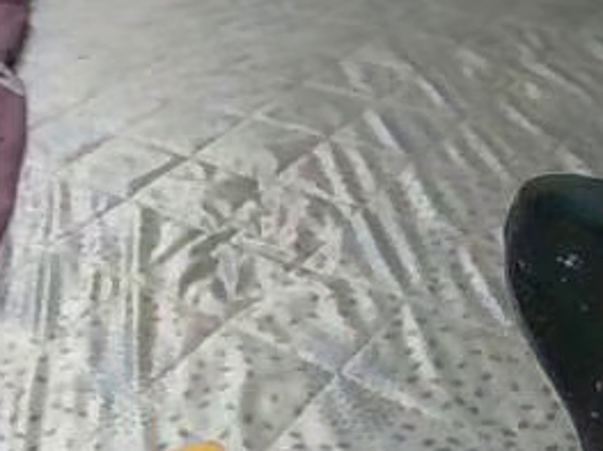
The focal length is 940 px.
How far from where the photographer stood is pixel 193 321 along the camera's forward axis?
2.273 feet

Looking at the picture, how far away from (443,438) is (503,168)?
0.33m

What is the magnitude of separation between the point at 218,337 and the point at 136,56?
0.53m

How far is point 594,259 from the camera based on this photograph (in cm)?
9.1

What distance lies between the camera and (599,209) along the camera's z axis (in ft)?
0.30

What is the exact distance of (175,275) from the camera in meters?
0.74

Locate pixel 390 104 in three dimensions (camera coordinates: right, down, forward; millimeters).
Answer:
(89, -125, 972)

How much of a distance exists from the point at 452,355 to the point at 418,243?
0.423 feet

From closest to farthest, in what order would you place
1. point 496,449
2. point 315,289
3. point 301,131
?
point 496,449
point 315,289
point 301,131

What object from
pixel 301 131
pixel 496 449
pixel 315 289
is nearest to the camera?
pixel 496 449

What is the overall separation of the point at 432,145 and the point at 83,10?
578mm

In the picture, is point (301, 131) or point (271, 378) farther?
point (301, 131)

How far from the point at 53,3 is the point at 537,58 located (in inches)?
25.35

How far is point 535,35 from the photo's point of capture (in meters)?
1.11

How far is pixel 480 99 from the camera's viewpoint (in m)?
0.97

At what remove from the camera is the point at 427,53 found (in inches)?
42.24

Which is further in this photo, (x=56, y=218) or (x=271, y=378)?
(x=56, y=218)

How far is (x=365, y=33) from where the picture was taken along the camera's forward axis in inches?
44.28

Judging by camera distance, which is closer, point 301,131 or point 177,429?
point 177,429

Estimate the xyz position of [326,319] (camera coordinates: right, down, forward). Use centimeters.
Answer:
(1.6, 6.6, 69.5)

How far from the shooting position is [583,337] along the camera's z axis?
94 millimetres

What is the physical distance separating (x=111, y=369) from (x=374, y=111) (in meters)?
0.43

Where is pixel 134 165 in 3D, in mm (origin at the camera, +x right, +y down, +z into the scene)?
(-159, -56, 878)
